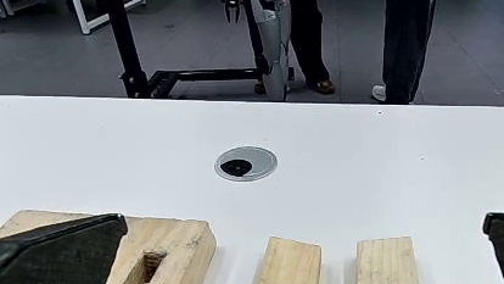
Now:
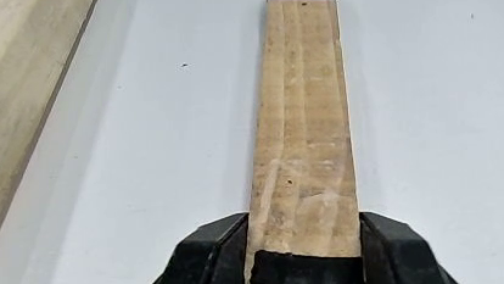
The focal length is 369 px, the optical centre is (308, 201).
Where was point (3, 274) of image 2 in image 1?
out of view
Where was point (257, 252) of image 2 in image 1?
out of view
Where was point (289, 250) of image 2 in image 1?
out of view
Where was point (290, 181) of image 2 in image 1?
out of view
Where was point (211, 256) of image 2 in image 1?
on the gripper
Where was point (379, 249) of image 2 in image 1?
on the gripper
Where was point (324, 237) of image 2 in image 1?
out of view
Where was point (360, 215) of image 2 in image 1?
out of view
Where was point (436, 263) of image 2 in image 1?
on the gripper
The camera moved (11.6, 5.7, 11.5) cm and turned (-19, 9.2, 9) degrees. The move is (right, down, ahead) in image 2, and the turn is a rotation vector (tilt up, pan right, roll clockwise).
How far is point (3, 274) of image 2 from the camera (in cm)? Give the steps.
Match in image 1: out of view, so can't triangulate
Depth by eye ≈ 10.4 cm
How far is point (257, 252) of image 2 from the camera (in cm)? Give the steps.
Match in image 1: out of view, so can't triangulate
Depth by eye ≈ 9.3 cm
